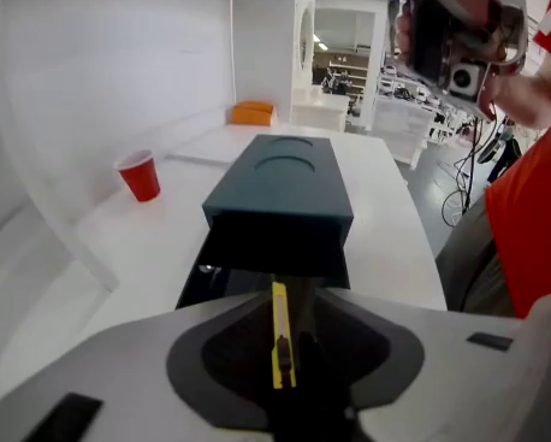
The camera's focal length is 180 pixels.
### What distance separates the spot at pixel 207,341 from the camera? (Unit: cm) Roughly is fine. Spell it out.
six centimetres

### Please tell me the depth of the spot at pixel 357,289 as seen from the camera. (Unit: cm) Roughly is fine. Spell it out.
eighteen centimetres

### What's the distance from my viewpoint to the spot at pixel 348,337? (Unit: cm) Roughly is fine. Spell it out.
seven centimetres

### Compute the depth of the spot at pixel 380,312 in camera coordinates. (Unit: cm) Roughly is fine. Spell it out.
seven centimetres

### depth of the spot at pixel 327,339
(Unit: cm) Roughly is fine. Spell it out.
eight centimetres

